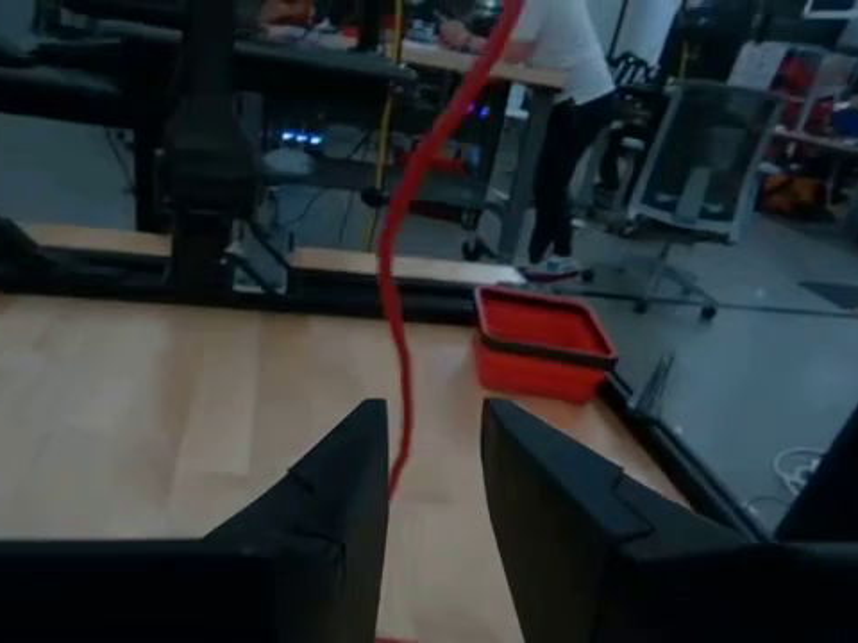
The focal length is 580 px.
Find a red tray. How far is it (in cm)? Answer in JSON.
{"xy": [544, 349], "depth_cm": 46.3}
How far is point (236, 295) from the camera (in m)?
0.54
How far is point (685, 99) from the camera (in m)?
2.61
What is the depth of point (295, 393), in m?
0.44
